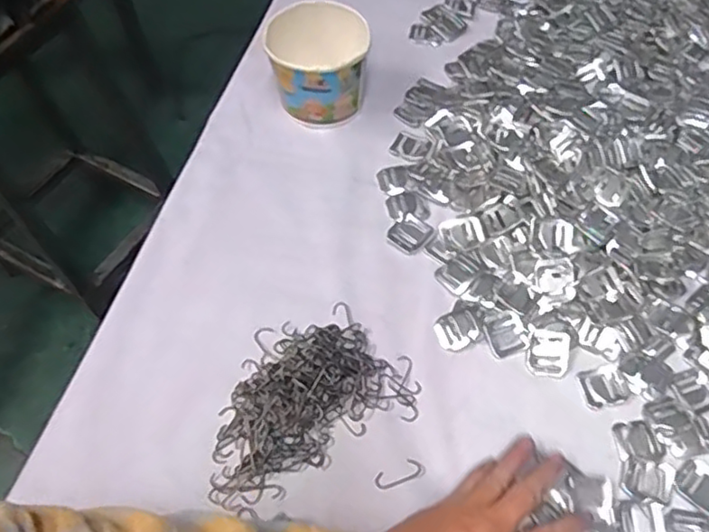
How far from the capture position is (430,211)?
0.56 meters

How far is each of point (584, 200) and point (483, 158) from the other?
0.322 ft

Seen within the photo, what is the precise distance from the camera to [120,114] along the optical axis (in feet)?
5.81

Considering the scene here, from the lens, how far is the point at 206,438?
0.46 metres

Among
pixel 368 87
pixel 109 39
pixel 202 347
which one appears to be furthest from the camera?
pixel 109 39

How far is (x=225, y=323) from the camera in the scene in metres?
0.51

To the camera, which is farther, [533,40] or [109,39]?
[109,39]

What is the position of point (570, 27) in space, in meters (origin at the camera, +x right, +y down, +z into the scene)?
(0.224, -0.246, 0.659)

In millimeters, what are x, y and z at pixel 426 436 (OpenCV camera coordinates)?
(52, 123, 449)

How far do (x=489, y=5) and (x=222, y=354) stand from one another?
0.48 metres

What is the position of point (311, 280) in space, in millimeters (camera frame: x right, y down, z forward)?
(-35, 12, 524)

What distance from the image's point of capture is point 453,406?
46.2 centimetres

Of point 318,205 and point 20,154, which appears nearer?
point 318,205

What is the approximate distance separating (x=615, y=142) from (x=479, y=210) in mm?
141

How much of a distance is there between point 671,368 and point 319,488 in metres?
0.28

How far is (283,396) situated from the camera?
1.495 ft

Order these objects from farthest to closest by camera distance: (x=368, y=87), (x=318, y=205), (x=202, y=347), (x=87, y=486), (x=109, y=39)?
(x=109, y=39)
(x=368, y=87)
(x=318, y=205)
(x=202, y=347)
(x=87, y=486)

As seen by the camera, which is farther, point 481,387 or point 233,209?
point 233,209

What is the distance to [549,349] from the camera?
477mm

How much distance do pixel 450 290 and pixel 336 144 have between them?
18.6cm

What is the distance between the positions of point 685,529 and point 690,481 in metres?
0.04

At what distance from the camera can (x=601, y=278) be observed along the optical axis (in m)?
0.50

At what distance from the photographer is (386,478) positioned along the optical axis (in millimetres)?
431
